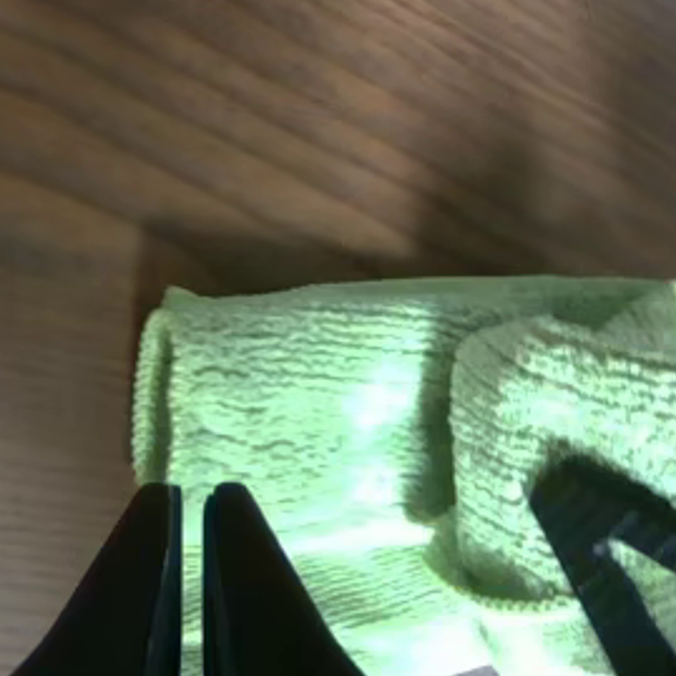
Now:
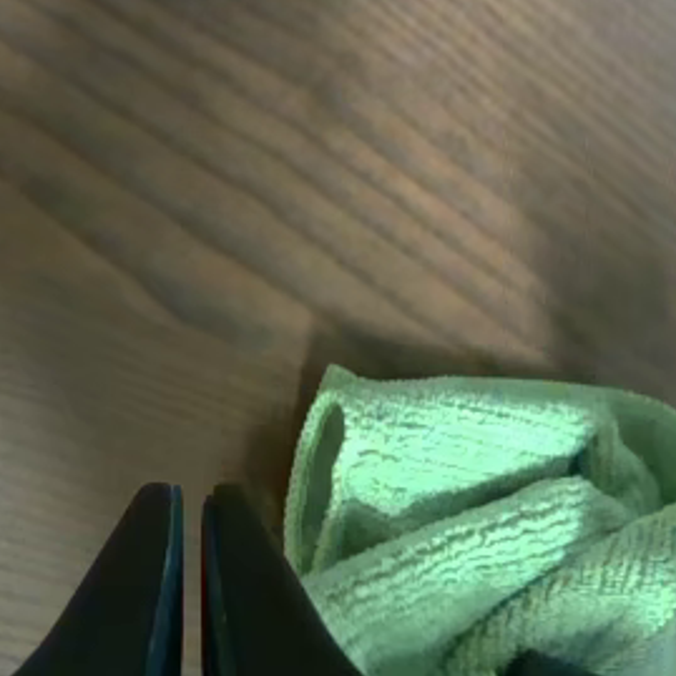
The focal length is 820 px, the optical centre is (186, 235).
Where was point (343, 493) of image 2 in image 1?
[187, 425]
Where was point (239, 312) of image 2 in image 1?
[47, 240]
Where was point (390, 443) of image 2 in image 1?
[231, 357]
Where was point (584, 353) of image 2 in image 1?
[484, 244]
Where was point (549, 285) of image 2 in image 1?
[432, 172]
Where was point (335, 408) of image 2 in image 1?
[164, 328]
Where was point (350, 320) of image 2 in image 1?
[187, 233]
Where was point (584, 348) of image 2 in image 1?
[483, 238]
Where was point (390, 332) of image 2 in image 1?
[241, 244]
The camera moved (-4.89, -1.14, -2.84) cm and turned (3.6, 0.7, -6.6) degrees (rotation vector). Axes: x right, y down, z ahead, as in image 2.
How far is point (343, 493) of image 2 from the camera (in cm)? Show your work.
Same point in image 1: (187, 425)
Lens distortion: small
Without the rotation = (187, 425) rotated by (-3.6, -0.7, 6.6) degrees = (152, 478)
Parallax in x = 152 - 343 = -191 px
Pixels from centre = 152 - 186 = -34 px
Depth = (focal length × move right - pixels from centre × move ahead) / parallax = (820 × (-4.89) - (-34) × (-2.84)) / (-191) = (-4009.8 - 96.56) / (-191) = -4106.36 / (-191) = 21.5 cm
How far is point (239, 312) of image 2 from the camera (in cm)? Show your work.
Same point in image 1: (47, 240)
Lens distortion: small
Without the rotation = (47, 240) rotated by (-3.6, -0.7, 6.6) degrees = (34, 275)
Parallax in x = 34 - 239 = -205 px
Pixels from centre = 34 - 186 = -152 px
Depth = (focal length × move right - pixels from centre × move ahead) / parallax = (820 × (-4.89) - (-152) × (-2.84)) / (-205) = (-4009.8 - 431.68) / (-205) = -4441.48 / (-205) = 21.7 cm
